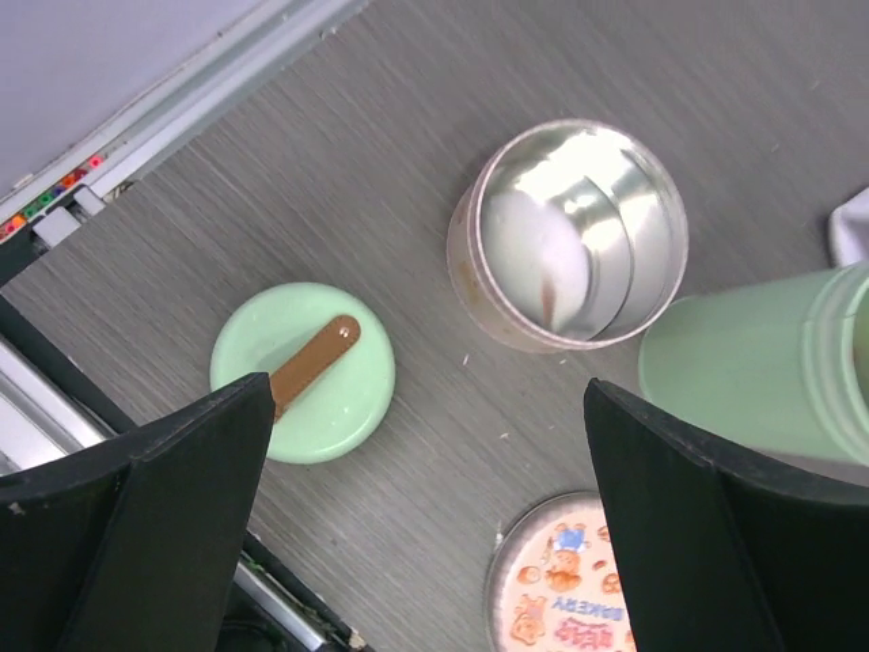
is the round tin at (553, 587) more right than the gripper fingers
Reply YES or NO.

YES

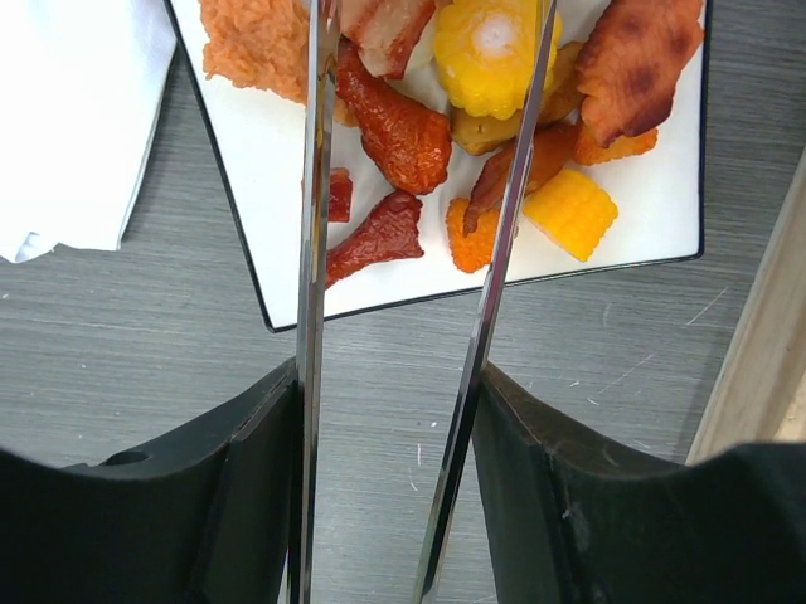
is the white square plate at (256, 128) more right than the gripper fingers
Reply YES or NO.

NO

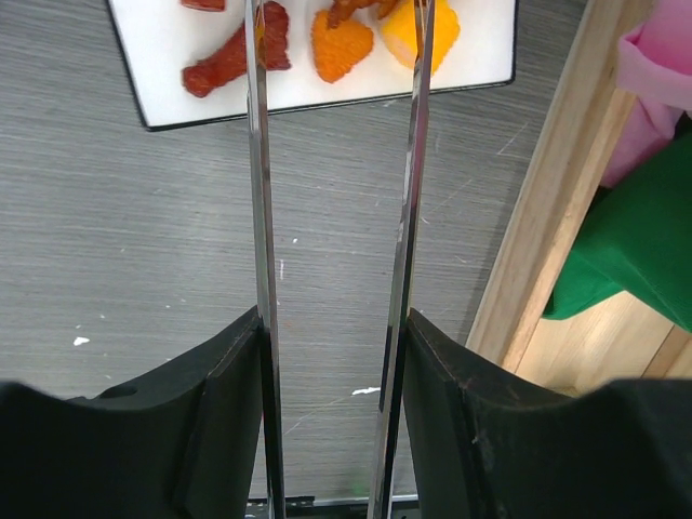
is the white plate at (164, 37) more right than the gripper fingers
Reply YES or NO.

NO

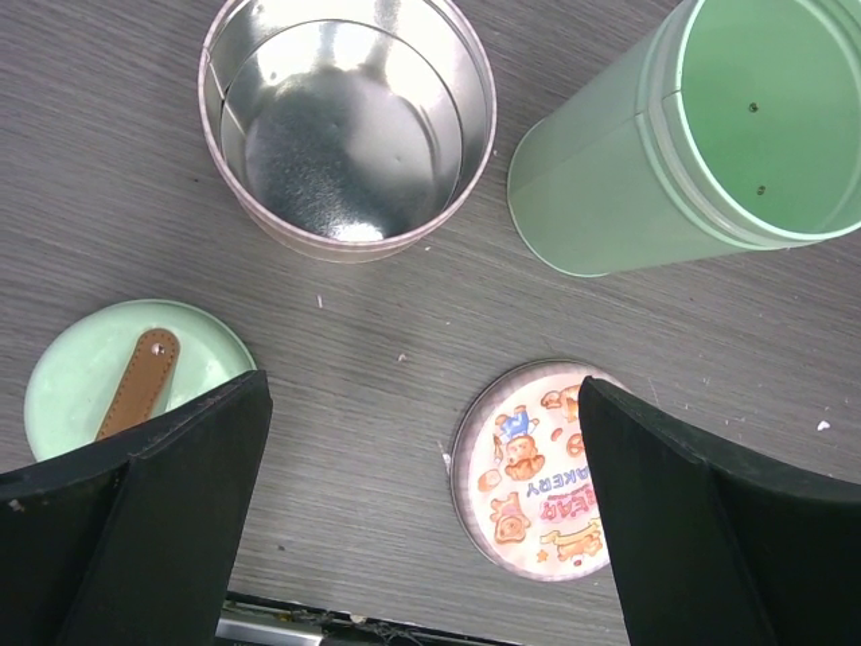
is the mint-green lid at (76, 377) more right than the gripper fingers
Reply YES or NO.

NO

